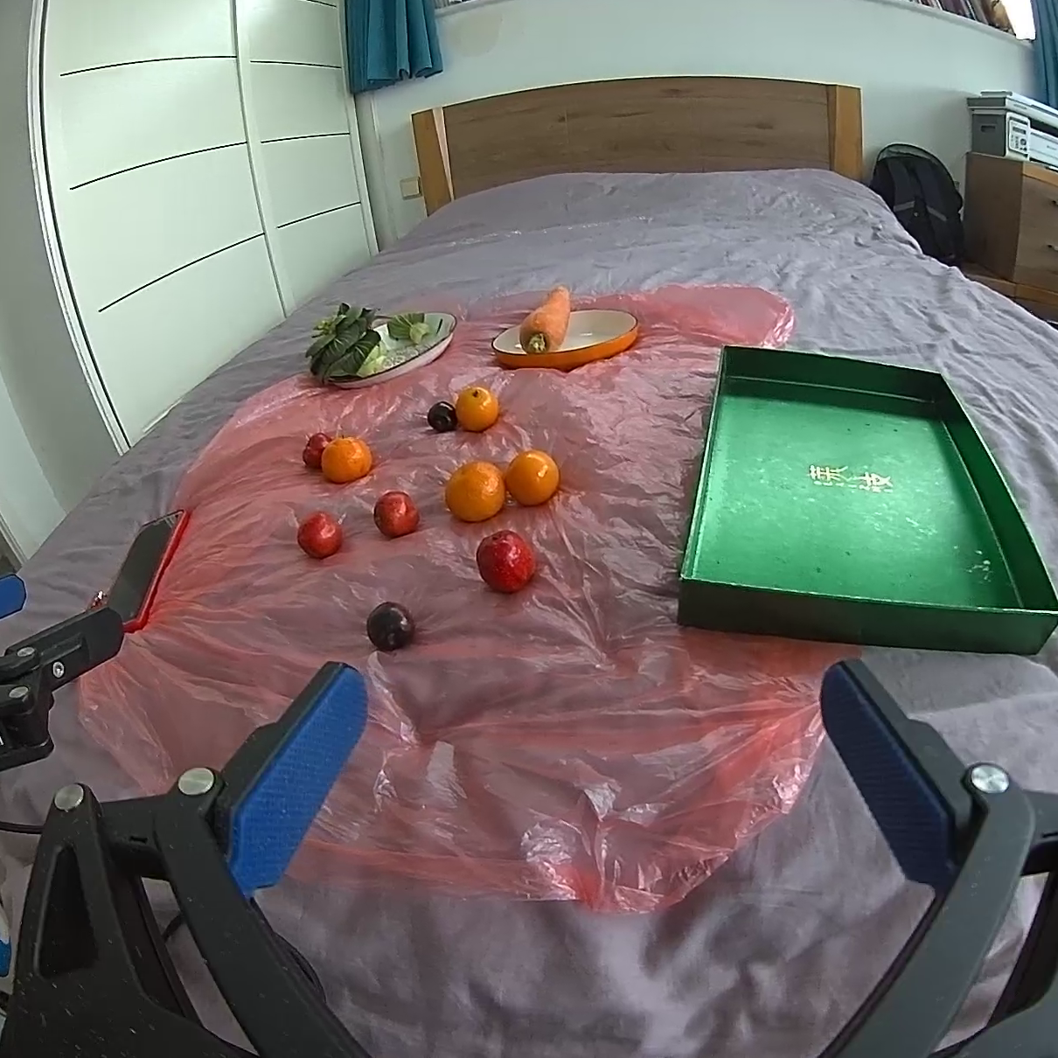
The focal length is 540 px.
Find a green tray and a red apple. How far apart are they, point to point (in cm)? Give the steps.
Green tray: pixel (855, 511), depth ≈ 33.1 cm
Red apple: pixel (505, 558), depth ≈ 30.3 cm
Difference in the image plane ≈ 22.7 cm
Depth difference = 33.1 - 30.3 = 2.8 cm
Distance = sqrt(difference in the image plane^2 + depth difference^2) = sqrt(22.7^2 + 2.8^2) = 22.9 cm
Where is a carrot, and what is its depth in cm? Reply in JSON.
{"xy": [545, 325], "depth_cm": 56.3}
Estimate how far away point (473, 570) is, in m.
0.322
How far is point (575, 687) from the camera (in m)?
0.246
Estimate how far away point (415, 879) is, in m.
0.173
